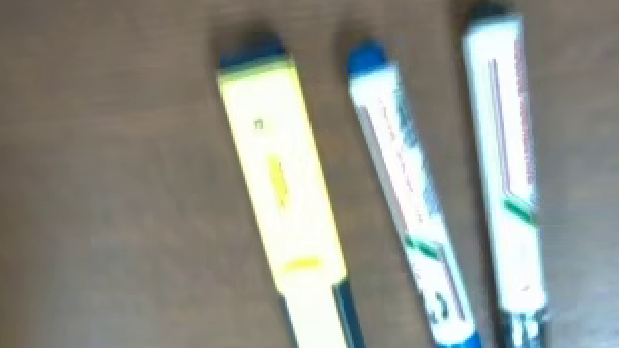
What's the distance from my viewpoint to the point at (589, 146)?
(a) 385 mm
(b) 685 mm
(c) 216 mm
c
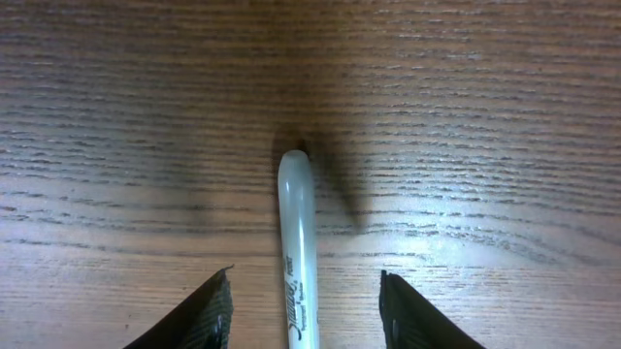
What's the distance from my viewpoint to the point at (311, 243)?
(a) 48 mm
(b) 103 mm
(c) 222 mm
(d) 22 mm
b
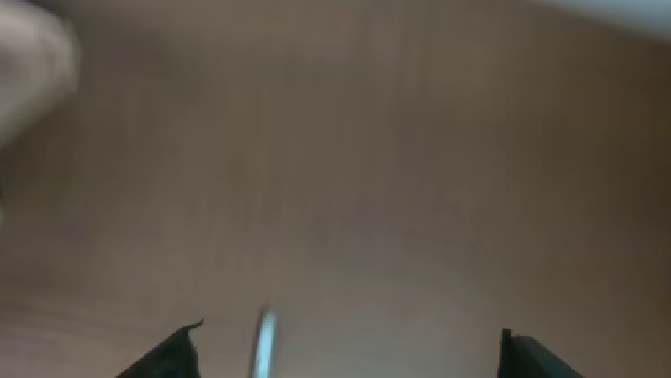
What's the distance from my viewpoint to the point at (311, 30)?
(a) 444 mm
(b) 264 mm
a
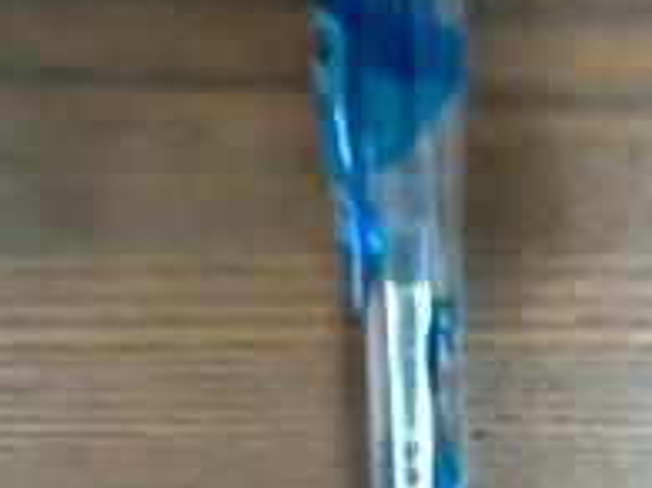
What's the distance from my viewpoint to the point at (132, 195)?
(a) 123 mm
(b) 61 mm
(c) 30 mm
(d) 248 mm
a
